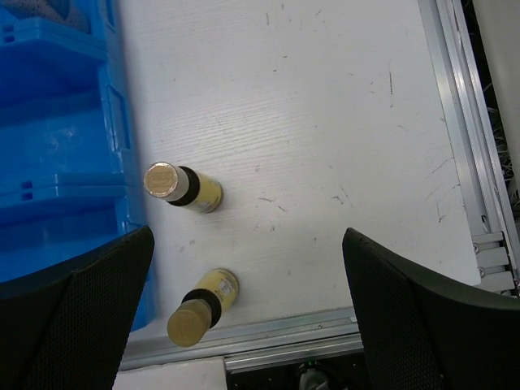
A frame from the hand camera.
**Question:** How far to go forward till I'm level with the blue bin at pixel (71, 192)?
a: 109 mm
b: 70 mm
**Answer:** a

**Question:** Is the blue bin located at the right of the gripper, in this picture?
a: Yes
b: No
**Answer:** b

